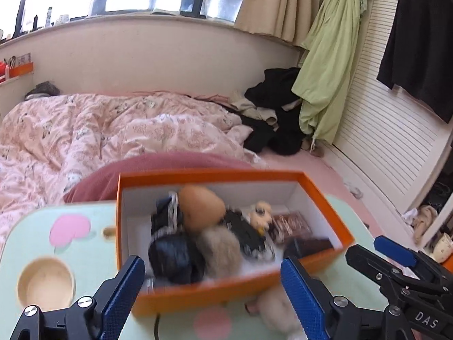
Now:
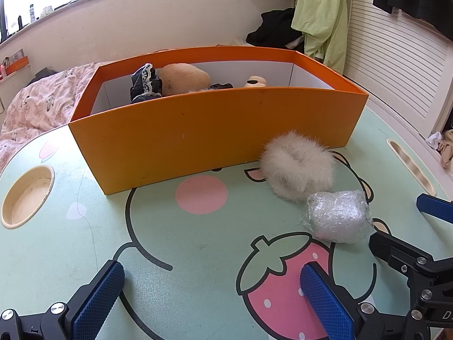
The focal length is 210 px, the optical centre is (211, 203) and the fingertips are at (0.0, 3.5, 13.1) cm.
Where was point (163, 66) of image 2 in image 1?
[183, 185]
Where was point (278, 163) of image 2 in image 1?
[271, 310]
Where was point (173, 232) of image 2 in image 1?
out of view
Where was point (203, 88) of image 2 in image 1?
[218, 221]
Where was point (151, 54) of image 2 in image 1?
[175, 173]
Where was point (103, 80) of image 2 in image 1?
[124, 186]
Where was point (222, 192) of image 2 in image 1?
[228, 325]
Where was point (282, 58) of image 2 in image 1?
[287, 178]
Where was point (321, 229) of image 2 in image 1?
out of view
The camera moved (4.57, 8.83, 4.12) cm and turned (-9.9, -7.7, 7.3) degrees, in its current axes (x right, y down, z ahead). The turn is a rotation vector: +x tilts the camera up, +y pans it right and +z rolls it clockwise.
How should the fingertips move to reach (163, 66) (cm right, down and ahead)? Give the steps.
Same point in image 1: (183, 185)
Lens distortion: too large to triangulate
Estimated depth ≈ 18.5 cm
Right of the camera ≈ -5.1 cm
Down from the camera ≈ -14.6 cm
From the fingertips = (right, down, depth) - fingertips = (-5.1, -14.6, 18.5) - (0.0, 3.5, 13.1) = (-5.1, -18.1, 5.4) cm
Is that point where the fingertips would close? no
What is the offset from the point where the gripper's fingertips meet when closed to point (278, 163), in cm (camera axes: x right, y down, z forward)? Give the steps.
Same point in image 1: (271, 310)
Lens distortion: too large to triangulate
Estimated depth ≈ 13.2 cm
Right of the camera ≈ 4.5 cm
Down from the camera ≈ -2.7 cm
From the fingertips = (right, down, depth) - fingertips = (4.5, -2.7, 13.2) - (0.0, 3.5, 13.1) = (4.5, -6.2, 0.1) cm
Is that point where the fingertips would close? no
